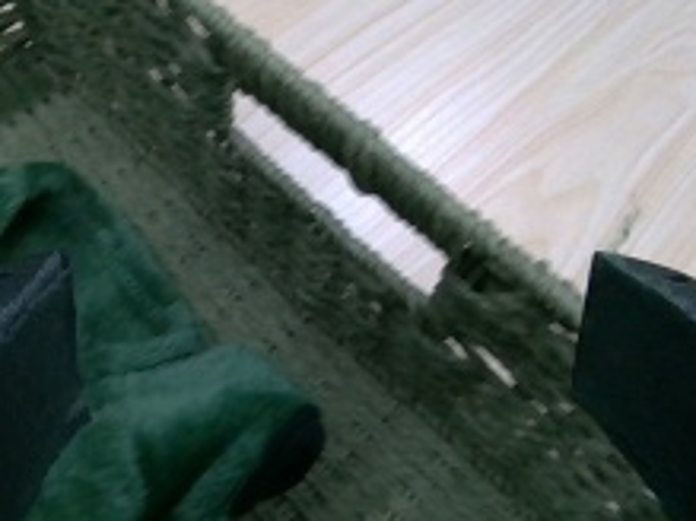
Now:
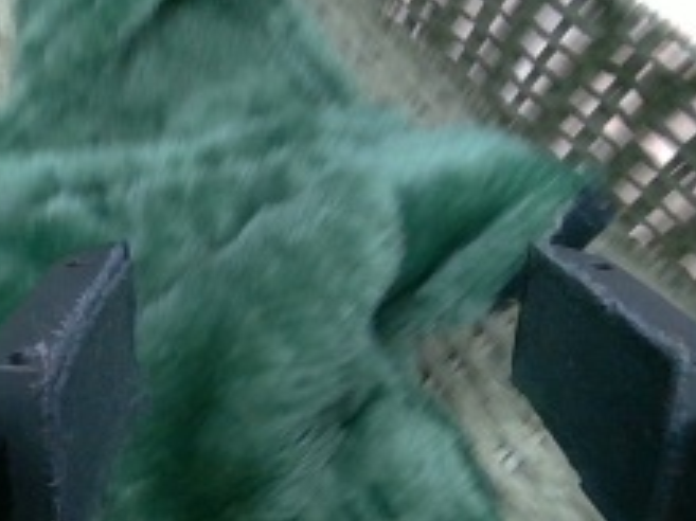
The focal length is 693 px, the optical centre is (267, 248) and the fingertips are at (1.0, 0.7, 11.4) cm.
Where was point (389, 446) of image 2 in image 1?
out of view
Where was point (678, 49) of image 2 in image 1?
[383, 277]
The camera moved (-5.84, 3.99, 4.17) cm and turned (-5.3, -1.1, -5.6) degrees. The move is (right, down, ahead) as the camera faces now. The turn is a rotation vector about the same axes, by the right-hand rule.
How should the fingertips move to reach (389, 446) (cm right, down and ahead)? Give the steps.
Same point in image 1: out of view, so can't triangulate
Depth ~ 14.0 cm
Right of the camera = (x - centre x) * depth / focal length = (389 - 267) * 14.0 / 693 = 2.5 cm
Down from the camera = (y - centre y) * depth / focal length = (446 - 248) * 14.0 / 693 = 4.0 cm
Offset = (right, down, depth) - fingertips = (2.5, 4.0, 14.0) - (1.0, 0.7, 11.4) = (1.5, 3.3, 2.6) cm
Would the fingertips close on that exact spot? no
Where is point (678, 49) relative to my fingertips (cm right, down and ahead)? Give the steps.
Same point in image 1: (383, 277)
Lens distortion: small
Corrected for the turn = (383, 277) rotated by (5.3, 1.1, 5.6) degrees = (396, 225)
Parallax in x = 396 - 678 = -282 px
Pixels from centre = 396 - 267 = 129 px
Depth = (focal length * move right - pixels from centre * move ahead) / parallax = (693 * (-5.84) - 129 * 4.17) / (-282) = (-4047.12 - 537.93) / (-282) = -4585.05 / (-282) = 16.3 cm
Right of the camera = (x - centre x) * depth / focal length = (678 - 267) * 16.3 / 693 = 9.7 cm
Down from the camera = (y - centre y) * depth / focal length = (49 - 248) * 16.3 / 693 = -4.7 cm
Offset = (right, down, depth) - fingertips = (9.7, -4.7, 16.3) - (1.0, 0.7, 11.4) = (8.7, -5.4, 4.9) cm
Would the fingertips close on that exact spot? no
